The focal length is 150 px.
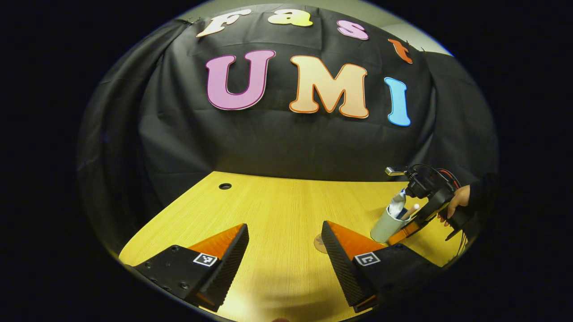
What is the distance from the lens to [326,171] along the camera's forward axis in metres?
0.628

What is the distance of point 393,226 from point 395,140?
51.2cm

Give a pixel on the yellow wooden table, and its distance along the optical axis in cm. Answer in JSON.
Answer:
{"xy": [277, 197], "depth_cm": 50.3}

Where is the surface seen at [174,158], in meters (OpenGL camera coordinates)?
(-0.580, 0.033, -0.579)

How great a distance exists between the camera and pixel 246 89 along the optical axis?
0.478 metres

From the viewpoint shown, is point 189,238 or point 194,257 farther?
point 189,238

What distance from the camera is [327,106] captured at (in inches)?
19.80

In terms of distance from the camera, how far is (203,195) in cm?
45.9

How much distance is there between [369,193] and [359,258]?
56.3cm

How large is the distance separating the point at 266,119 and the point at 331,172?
386mm

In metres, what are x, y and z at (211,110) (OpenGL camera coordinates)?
(-0.320, 0.258, -0.516)

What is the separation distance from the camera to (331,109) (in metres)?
0.508

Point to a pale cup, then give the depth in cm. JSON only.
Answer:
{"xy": [383, 227], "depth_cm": 25.8}

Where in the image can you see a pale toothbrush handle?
[411,210]

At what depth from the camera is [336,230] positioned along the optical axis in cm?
11.6

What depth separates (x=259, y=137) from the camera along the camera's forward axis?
0.566 metres

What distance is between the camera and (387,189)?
55.8cm

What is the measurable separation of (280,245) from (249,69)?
682 millimetres

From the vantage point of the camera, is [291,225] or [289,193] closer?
[291,225]

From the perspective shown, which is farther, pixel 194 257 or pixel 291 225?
pixel 291 225

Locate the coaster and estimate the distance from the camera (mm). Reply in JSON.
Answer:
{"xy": [318, 244], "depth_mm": 289}
